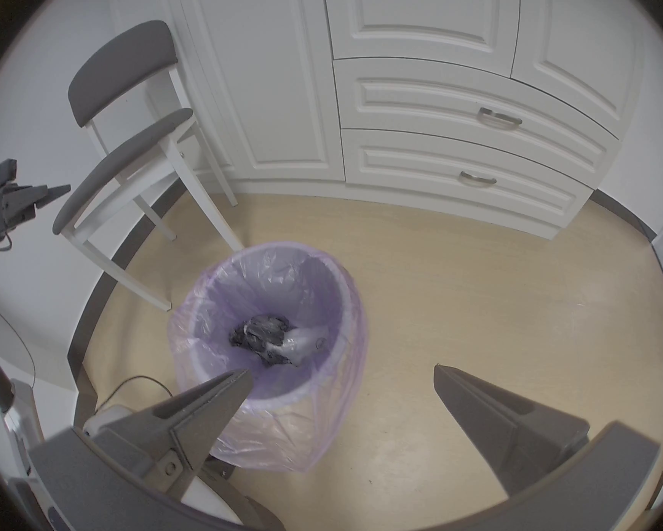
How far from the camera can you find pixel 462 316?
415 mm

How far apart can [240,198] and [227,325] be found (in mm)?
704

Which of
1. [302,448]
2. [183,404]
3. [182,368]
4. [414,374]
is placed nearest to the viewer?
[183,404]

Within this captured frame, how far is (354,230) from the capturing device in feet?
2.033

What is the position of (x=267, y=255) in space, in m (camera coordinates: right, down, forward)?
(-0.097, -0.016, 0.294)

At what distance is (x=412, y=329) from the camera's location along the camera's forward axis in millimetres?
422

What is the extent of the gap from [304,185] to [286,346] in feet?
1.927

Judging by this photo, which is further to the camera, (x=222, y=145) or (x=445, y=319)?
(x=222, y=145)

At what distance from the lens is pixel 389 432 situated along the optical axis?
12.10 inches

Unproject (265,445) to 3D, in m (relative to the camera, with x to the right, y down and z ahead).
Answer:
(-0.075, 0.198, 0.164)

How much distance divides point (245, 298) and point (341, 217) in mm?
448

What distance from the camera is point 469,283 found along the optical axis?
1.506 feet

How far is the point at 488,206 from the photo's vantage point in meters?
0.513

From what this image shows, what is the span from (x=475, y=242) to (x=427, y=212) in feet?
0.611

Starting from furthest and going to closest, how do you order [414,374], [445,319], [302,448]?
[445,319], [414,374], [302,448]

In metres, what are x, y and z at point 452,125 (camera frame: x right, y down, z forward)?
(0.290, -0.341, 0.370)

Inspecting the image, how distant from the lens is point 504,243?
510 millimetres

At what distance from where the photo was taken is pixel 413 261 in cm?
52.4

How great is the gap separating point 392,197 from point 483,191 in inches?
11.42

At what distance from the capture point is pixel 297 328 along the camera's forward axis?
32.4 centimetres

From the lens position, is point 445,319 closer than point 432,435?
No

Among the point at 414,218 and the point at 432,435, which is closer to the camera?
the point at 432,435

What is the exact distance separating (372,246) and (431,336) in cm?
29.7
